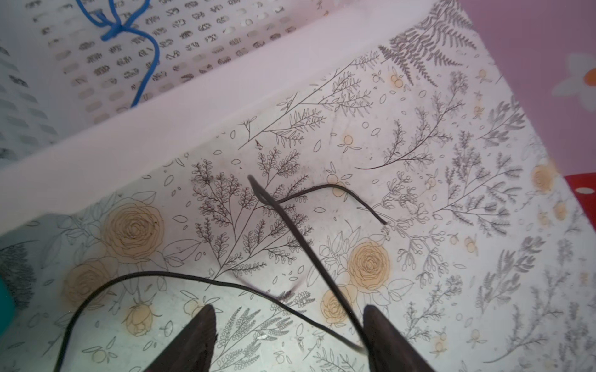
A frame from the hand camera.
Q: Depth check: is point <174, 70> in front of point <362, 156> from the camera's point of view?
A: Yes.
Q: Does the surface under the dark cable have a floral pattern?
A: Yes, it does.
Q: How far is point <92, 341> from where the picture was taken? In centimetres, please. Digits only.
A: 12.7
Q: Need depth of point <299, 106> from the camera. In centimetres, please. Digits only.
A: 18.4
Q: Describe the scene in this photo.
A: A dark cable lies looped across a surface printed with flowers, leaves and sprigs, and the tips of two dark gripper fingers show at the bottom edge. At the upper left is a white basket with holes in it and a blue wire inside. Something pink with a pale flower on it is at the upper right.
Q: Is the white basket at <193, 106> farther from the camera than the flowered worktop at <422, 145>, or is it the other way around?
A: flowered worktop
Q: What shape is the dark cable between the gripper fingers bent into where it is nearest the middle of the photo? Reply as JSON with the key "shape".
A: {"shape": "hook with a sharp bend"}
